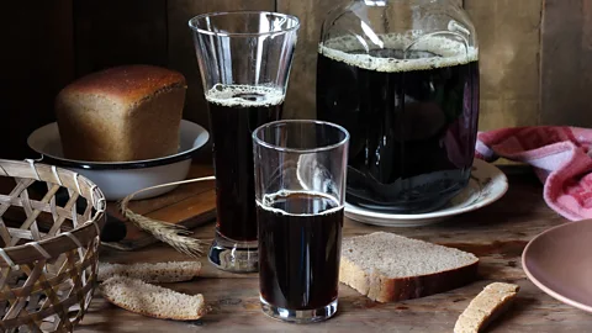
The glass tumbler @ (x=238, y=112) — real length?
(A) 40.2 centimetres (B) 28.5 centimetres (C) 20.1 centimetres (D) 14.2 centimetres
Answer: (C)
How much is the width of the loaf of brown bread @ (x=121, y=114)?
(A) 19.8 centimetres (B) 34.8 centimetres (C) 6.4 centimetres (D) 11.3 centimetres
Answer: (D)
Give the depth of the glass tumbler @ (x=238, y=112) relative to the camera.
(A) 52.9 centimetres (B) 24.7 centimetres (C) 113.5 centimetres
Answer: (C)
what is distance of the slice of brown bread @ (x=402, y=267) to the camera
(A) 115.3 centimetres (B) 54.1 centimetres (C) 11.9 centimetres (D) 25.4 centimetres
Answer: (A)
